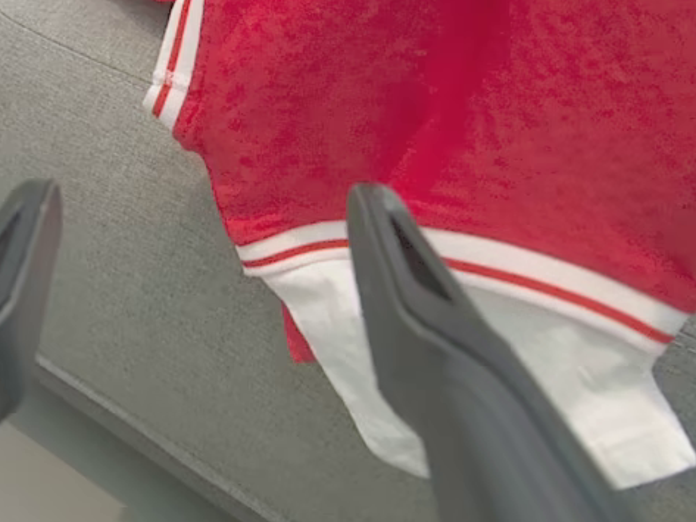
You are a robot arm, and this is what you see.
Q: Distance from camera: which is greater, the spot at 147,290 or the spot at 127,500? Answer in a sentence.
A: The spot at 127,500, it's more distant.
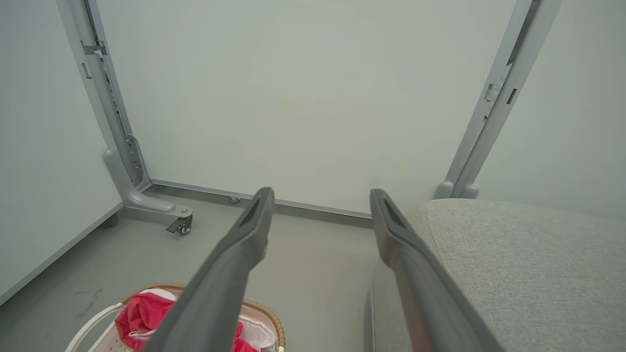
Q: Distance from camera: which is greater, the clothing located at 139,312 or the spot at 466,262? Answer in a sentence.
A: The clothing located at 139,312, it's more distant.
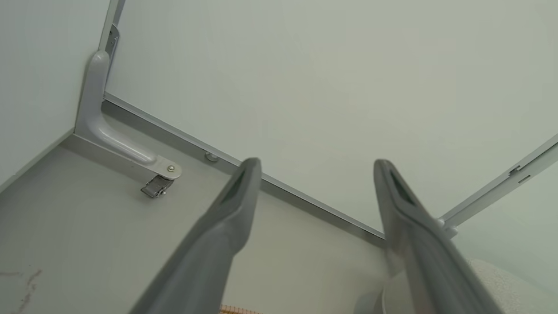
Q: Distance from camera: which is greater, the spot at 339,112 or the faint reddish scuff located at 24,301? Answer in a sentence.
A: The spot at 339,112, it's more distant.
